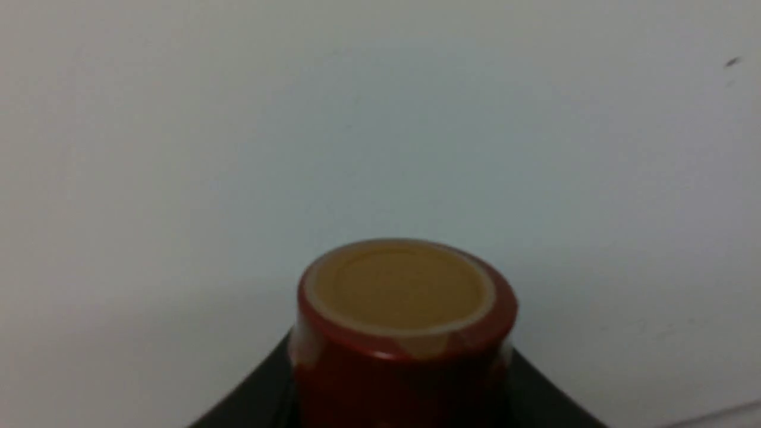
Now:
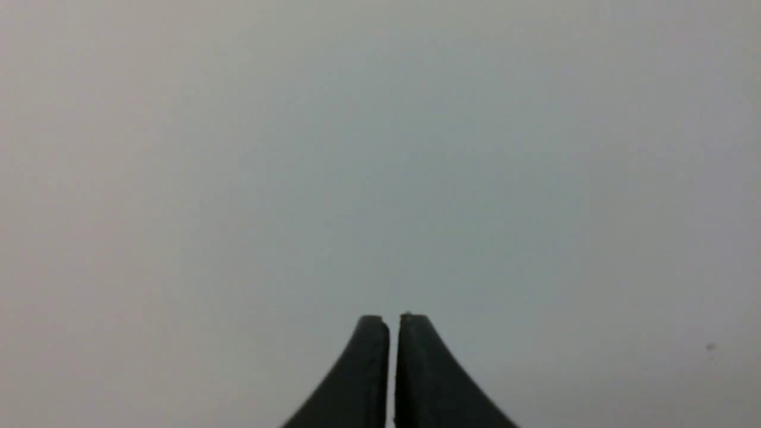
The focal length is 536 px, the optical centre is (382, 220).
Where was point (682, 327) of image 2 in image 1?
[742, 20]
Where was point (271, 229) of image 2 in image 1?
out of view
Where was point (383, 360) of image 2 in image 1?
on the gripper
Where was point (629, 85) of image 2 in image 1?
out of view
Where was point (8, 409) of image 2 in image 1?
out of view
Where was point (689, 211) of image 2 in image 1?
out of view
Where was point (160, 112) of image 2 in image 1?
out of view
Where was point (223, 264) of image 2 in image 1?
out of view
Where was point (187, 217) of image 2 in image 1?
out of view
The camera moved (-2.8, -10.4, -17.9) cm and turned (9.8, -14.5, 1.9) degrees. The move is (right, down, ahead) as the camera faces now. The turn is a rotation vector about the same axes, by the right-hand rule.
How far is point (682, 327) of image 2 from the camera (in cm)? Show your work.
In image 1: (742, 20)
Lens distortion: small
Without the rotation = (742, 20) rotated by (-9.8, 14.5, -1.9) degrees = (946, 69)
Parallax in x = 946 − 682 = 264 px
Pixels from centre = 946 − 382 = 564 px
Depth = (focal length × move right − pixels from centre × move ahead) / parallax = (536 × (-2.8) − 564 × (-17.9)) / 264 = (-1500.8 − (-10095.6)) / 264 = 8594.8 / 264 = 32.6 cm
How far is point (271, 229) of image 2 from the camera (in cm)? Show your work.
In image 1: out of view, so can't triangulate
Depth by eye ≈ 26.4 cm
